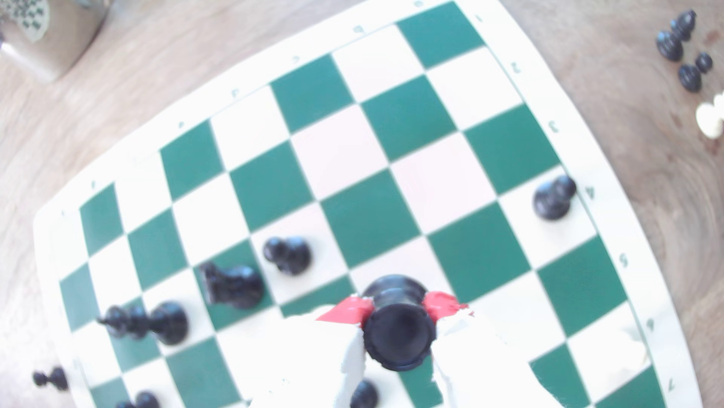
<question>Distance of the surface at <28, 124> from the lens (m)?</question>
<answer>0.275 m</answer>
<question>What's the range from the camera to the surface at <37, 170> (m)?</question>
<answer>0.259 m</answer>
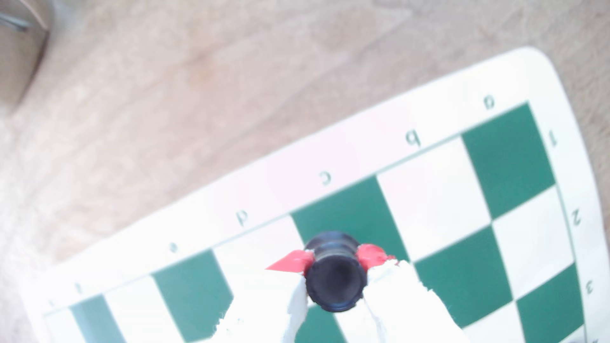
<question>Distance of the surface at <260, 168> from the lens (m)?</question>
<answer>0.156 m</answer>
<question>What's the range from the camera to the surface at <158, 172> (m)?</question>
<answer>0.162 m</answer>
